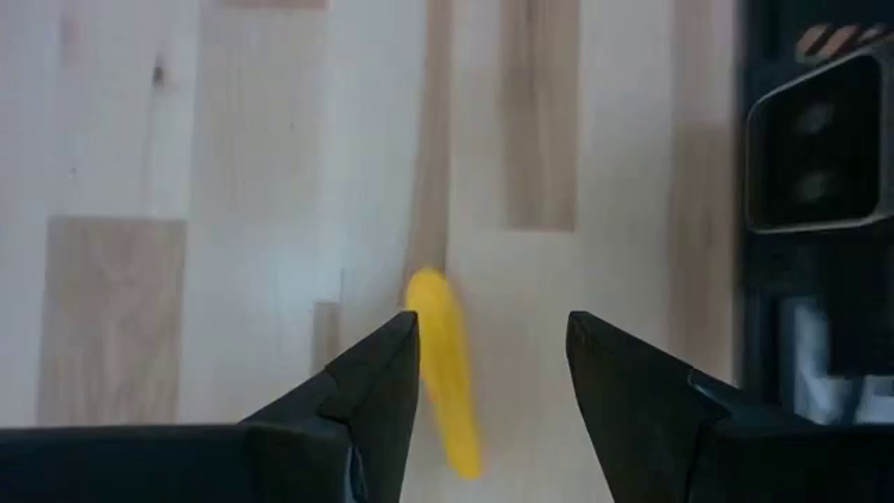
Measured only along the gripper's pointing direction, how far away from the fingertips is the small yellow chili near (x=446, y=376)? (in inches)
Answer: 0.9 in
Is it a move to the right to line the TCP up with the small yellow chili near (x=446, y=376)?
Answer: no
